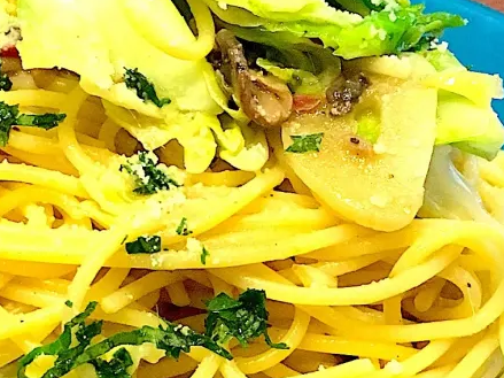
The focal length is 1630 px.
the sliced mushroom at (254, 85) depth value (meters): 0.328
